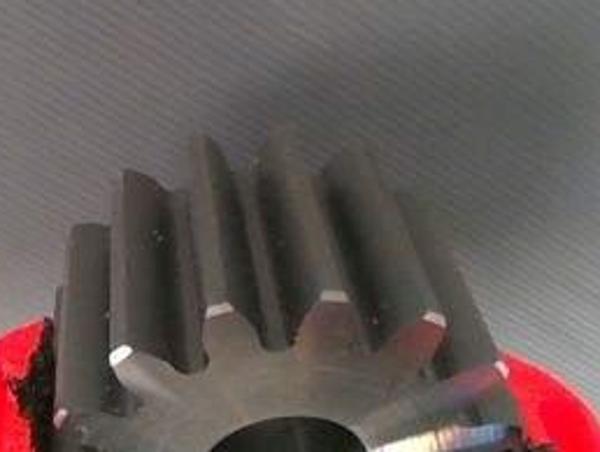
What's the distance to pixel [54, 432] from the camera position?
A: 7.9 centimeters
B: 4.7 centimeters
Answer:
A
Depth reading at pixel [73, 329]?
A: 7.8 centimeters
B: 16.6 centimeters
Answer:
A
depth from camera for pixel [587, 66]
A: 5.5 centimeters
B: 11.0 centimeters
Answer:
B
